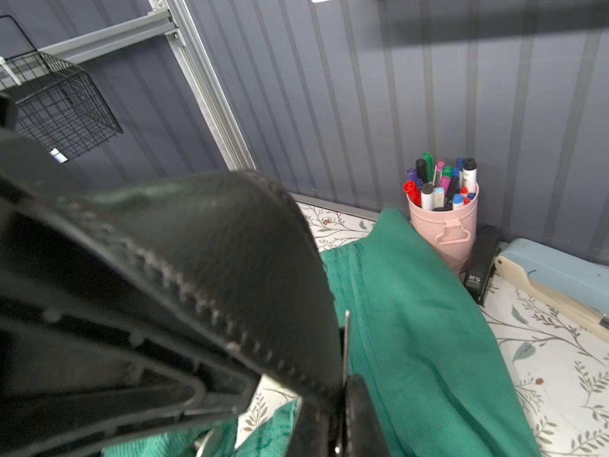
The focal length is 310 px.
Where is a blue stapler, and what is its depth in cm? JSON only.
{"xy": [575, 288], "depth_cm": 34.5}
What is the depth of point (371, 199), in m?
0.62
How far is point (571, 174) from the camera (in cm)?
38.6
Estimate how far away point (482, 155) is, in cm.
43.7
